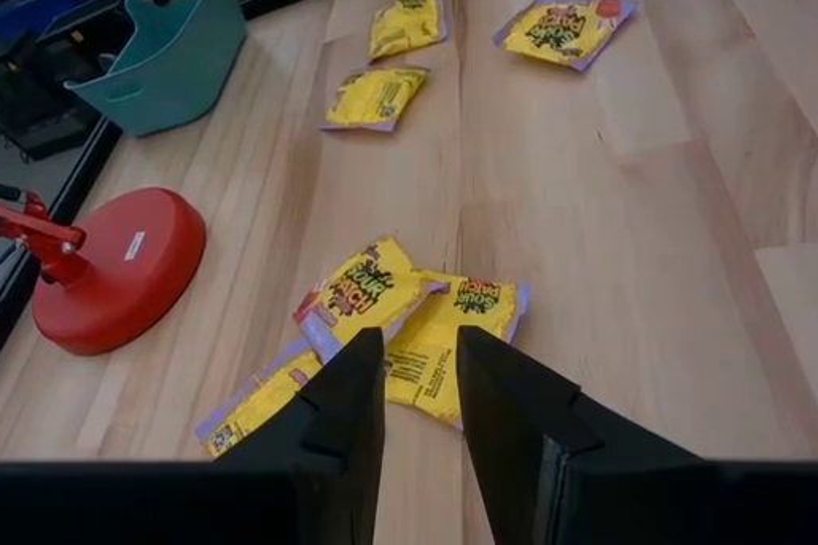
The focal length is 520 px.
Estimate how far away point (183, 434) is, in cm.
30.5
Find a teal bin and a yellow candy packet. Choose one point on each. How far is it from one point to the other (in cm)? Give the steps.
Teal bin: pixel (156, 91), depth ≈ 49.5 cm
Yellow candy packet: pixel (481, 303), depth ≈ 26.5 cm
Gap across the image ≈ 32.1 cm
Depth gap = 49.5 - 26.5 = 23.0 cm
Total distance = sqrt(gap across the image^2 + depth gap^2) = sqrt(32.1^2 + 23.0^2) = 39.5 cm
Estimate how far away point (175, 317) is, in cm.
36.7
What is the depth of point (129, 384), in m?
0.345
